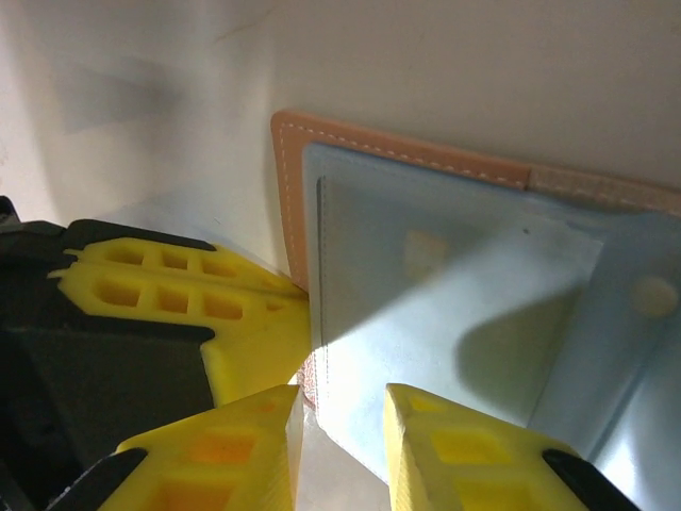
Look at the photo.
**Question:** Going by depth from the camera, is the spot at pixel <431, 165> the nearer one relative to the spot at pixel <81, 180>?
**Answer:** yes

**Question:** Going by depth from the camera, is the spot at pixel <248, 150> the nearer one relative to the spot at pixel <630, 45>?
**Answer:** no

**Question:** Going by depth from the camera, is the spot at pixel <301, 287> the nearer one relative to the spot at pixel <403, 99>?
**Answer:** no

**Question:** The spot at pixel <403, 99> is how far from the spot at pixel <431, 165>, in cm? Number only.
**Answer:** 1.4

